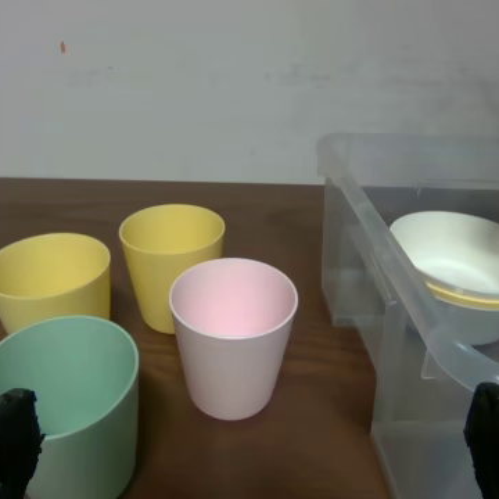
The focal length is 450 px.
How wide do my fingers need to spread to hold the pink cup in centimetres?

Approx. 6.4 cm

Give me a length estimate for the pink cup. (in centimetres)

Approx. 9.9 cm

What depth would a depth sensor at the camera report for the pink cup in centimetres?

Approx. 30.4 cm

